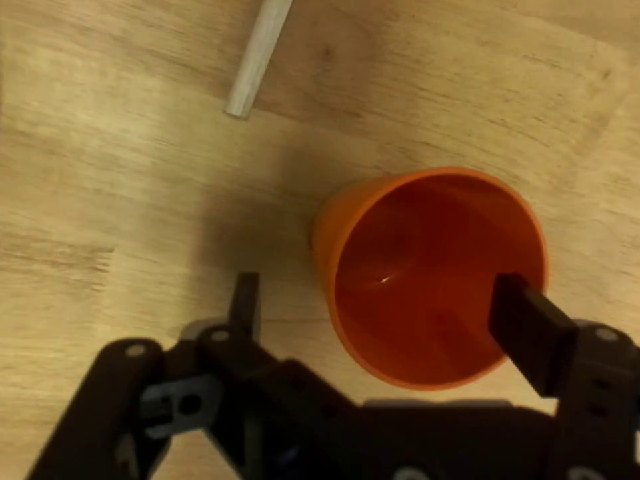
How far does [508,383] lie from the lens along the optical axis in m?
0.277

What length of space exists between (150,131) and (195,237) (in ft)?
0.169

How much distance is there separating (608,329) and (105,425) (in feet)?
0.382

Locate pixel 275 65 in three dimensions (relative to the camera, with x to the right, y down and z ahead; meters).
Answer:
(-0.020, -0.078, 0.219)

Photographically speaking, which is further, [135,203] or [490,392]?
[490,392]

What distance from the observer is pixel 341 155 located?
0.233 m

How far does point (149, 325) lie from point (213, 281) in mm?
37

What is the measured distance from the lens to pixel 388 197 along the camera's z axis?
0.233m

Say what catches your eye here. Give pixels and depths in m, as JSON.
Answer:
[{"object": "cup", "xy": [427, 266], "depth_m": 0.232}]

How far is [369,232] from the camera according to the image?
0.237 metres

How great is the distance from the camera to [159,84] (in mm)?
211

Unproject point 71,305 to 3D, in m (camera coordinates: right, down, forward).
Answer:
(-0.116, 0.030, 0.221)

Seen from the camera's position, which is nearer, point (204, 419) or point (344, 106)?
point (204, 419)

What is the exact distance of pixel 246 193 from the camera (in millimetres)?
228

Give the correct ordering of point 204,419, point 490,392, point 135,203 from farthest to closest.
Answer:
point 490,392, point 135,203, point 204,419

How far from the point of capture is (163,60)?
0.209m

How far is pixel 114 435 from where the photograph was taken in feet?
0.270

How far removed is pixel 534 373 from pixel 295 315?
0.416 ft
